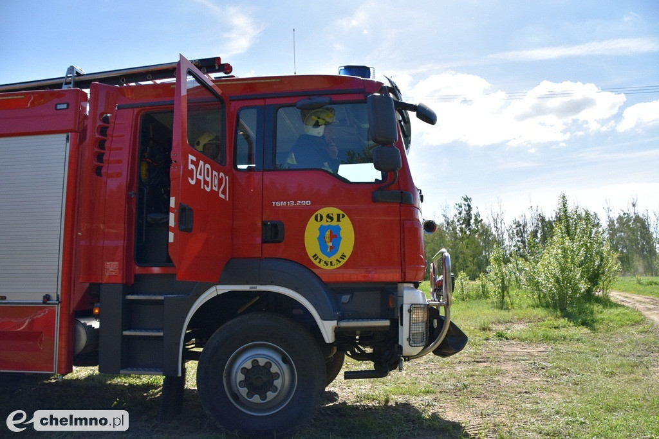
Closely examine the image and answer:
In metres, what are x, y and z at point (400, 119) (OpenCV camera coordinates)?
(0.70, -0.99, 4.86)

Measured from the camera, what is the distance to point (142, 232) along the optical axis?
4727 mm

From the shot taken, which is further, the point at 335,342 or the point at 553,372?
the point at 553,372

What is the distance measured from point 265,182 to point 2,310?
274 cm

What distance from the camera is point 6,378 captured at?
6461 millimetres

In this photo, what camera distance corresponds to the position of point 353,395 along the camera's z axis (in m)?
5.73

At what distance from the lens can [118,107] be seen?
471 centimetres

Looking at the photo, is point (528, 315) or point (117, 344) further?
point (528, 315)

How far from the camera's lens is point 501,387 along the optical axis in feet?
19.6

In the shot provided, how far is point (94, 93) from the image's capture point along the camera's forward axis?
4.69 meters

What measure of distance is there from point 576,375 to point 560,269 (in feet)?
21.9

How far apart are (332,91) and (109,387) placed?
467cm

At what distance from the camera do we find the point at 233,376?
421 cm

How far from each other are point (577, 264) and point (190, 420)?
10866 millimetres

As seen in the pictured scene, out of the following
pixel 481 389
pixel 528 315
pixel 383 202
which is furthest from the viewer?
pixel 528 315

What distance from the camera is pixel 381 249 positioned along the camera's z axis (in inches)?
168

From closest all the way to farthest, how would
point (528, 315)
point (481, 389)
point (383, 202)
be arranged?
point (383, 202)
point (481, 389)
point (528, 315)

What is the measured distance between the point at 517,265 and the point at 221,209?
47.3ft

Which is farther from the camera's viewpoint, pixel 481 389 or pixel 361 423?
pixel 481 389

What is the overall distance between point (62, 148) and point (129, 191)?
79 cm

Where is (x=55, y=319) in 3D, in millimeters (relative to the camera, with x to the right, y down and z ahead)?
(-2506, 911, 4480)

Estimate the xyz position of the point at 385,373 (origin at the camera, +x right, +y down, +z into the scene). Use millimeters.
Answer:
(512, 1414, 4512)

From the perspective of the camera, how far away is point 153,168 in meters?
5.04
